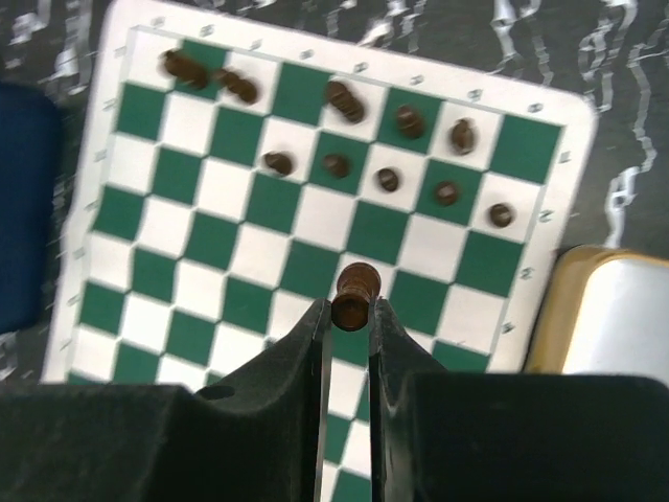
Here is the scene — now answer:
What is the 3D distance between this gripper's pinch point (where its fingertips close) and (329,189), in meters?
0.164

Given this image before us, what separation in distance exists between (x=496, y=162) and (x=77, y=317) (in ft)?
1.059

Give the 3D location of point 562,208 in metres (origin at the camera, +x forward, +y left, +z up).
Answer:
(0.266, -0.140, 0.026)

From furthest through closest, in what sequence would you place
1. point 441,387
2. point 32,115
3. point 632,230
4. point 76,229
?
1. point 76,229
2. point 32,115
3. point 632,230
4. point 441,387

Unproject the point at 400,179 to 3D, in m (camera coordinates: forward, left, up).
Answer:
(0.289, -0.043, 0.046)

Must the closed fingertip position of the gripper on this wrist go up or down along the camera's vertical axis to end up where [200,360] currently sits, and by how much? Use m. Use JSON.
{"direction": "down", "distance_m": 0.060}

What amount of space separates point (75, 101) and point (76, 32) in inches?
1.90

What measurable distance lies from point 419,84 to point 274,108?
97 millimetres

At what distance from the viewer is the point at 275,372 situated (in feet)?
0.281

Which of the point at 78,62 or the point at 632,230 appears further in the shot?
the point at 78,62

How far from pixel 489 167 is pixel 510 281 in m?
0.073

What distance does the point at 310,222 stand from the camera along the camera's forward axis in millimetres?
307

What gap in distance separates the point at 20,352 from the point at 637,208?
456 mm

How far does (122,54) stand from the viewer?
13.05 inches

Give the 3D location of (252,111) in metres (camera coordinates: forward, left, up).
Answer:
(0.311, 0.054, 0.094)

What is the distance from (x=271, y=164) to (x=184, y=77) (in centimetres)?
7.8

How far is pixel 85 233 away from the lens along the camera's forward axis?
1.148ft

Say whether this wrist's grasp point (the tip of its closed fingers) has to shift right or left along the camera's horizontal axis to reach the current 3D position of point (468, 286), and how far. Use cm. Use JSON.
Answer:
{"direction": "right", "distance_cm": 8.1}

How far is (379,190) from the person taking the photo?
294 millimetres

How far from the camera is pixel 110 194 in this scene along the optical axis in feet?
1.123

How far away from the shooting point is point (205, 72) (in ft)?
1.025

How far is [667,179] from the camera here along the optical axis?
0.251 meters

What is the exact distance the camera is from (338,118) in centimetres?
29.7

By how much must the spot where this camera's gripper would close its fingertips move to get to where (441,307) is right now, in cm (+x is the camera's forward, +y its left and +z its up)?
(14.0, -6.4, -1.8)

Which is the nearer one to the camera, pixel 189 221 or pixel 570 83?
pixel 570 83

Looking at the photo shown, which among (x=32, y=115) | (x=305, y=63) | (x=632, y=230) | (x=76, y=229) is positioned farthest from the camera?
(x=76, y=229)

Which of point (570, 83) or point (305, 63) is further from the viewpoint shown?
point (305, 63)
